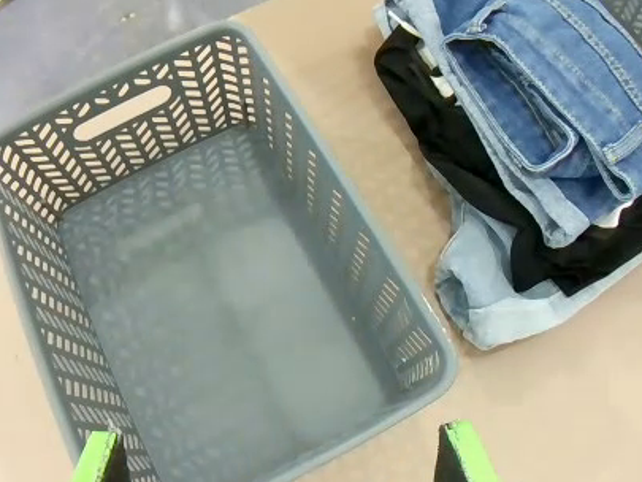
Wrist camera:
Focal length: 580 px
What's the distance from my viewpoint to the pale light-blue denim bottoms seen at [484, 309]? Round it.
40 cm
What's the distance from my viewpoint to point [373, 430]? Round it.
30 cm
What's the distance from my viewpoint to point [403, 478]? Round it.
41 cm
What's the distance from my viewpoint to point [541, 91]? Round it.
38 cm
